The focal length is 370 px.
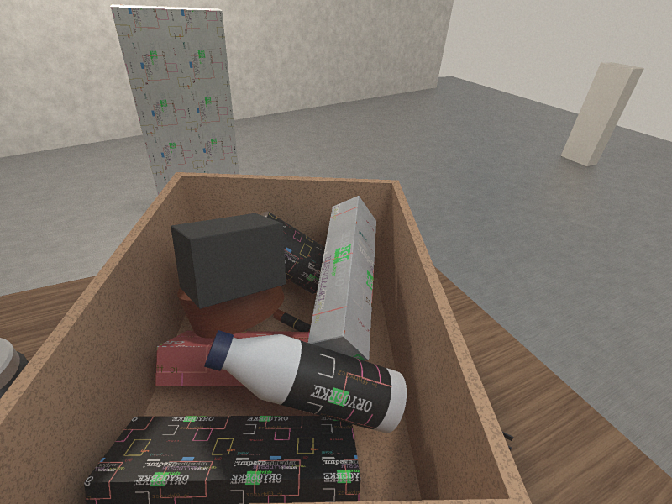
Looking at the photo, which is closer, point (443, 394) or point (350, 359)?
point (443, 394)

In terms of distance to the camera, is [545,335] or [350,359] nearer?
[350,359]

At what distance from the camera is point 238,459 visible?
281 mm

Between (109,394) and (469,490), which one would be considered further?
(109,394)

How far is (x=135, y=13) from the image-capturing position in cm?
148.1

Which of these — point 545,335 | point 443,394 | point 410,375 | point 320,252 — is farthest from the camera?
point 545,335

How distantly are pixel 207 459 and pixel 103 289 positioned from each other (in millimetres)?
162

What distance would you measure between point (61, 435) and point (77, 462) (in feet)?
0.115

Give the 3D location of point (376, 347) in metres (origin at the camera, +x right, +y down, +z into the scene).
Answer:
(0.053, 0.125, 0.479)

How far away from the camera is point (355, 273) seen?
0.371 metres

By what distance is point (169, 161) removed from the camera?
6.069 feet

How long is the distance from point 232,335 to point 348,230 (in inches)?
6.82

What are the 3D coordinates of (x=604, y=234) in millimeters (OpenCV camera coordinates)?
(1470, -94, 2007)

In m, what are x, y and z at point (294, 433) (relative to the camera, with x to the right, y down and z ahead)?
(-0.035, 0.154, 0.311)

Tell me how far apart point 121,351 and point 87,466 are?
91 millimetres

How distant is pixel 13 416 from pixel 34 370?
2.9cm

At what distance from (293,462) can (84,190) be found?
2.340 metres

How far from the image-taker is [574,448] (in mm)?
387

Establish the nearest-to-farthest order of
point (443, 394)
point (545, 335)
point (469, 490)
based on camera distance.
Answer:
point (469, 490) < point (443, 394) < point (545, 335)

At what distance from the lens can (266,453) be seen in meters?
0.288

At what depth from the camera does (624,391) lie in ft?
3.919

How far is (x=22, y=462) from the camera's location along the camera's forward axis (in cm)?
22.3

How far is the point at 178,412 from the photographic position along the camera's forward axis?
392 mm
